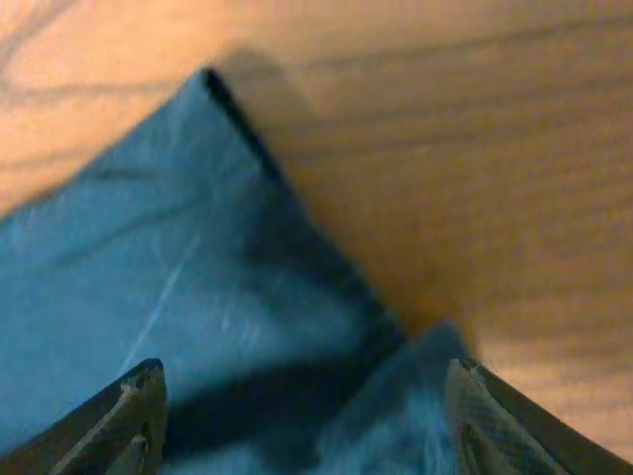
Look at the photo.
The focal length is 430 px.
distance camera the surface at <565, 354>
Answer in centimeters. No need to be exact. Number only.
12

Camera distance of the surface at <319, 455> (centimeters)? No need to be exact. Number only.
14

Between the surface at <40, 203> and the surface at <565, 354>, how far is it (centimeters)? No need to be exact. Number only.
18

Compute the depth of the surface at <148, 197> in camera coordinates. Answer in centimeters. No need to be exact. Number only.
15

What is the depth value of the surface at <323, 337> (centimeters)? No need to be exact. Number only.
14

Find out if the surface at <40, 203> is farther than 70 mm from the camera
Yep.

